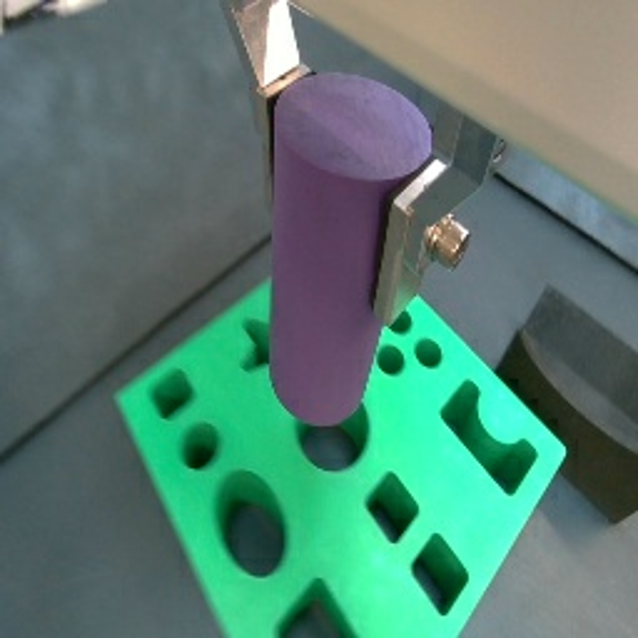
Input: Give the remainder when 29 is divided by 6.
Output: 5
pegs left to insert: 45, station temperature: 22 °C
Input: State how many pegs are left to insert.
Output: There are 45 pegs left to insert.
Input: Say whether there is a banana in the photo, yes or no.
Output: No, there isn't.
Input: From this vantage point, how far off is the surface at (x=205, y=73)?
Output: Around 370 mm.
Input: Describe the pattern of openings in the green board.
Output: Cut-out holes of various shapes
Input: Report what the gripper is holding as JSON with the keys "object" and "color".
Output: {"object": "cylinder", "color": "purple"}
